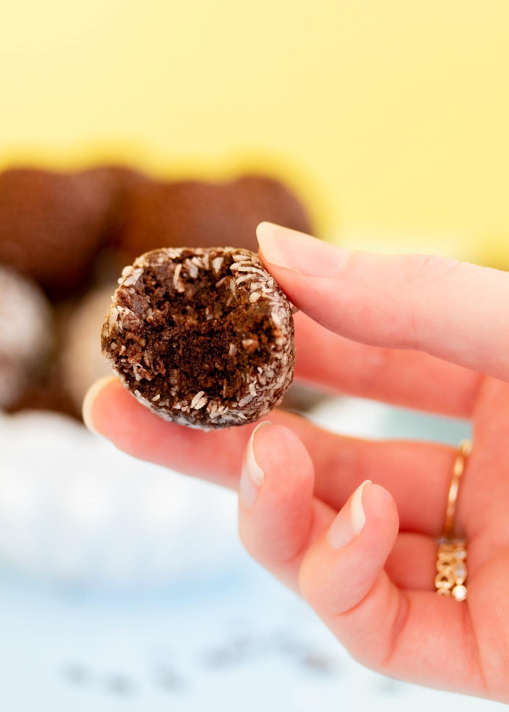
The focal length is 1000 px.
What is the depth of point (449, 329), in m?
0.132
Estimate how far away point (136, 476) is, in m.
0.190
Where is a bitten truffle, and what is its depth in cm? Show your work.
Position in the image: (201, 335)
Endpoints: (120, 284), (285, 388)
Apparent size = sqrt((285 - 120)**2 + (388 - 284)**2) = 195 px
Physical size ~ 2.7 cm
Depth = focal length * physical size / apparent size = 1000 * 2.7 / 195 = 13.8 cm
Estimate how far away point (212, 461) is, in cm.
16.0
